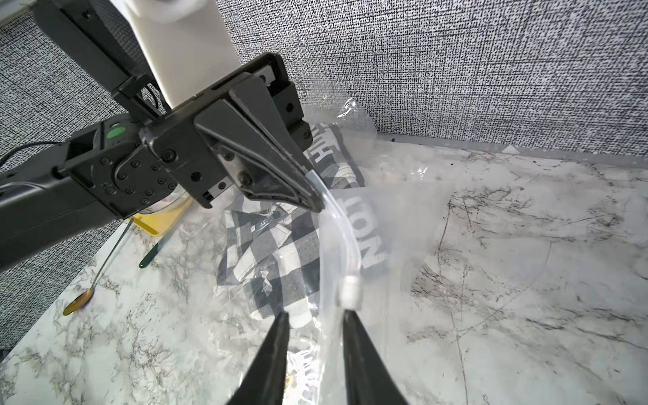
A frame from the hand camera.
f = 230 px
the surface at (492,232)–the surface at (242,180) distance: 33.9 cm.
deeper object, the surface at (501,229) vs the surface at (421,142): The surface at (421,142).
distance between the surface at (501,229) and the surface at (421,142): 19.8 cm.
